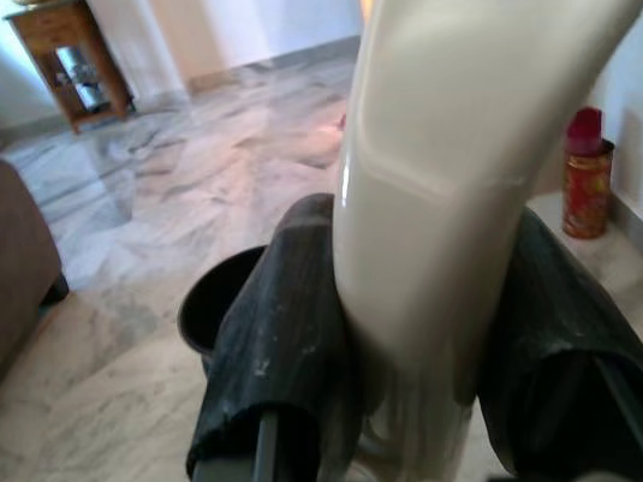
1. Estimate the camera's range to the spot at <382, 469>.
0.080 metres.
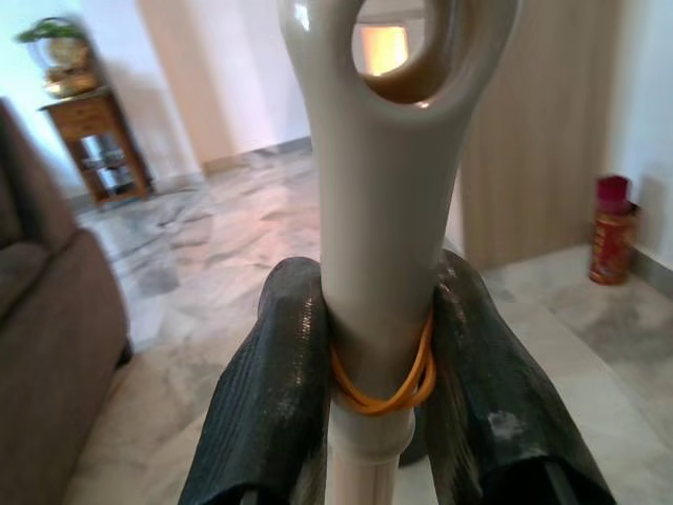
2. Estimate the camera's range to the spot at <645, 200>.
1.144 metres.
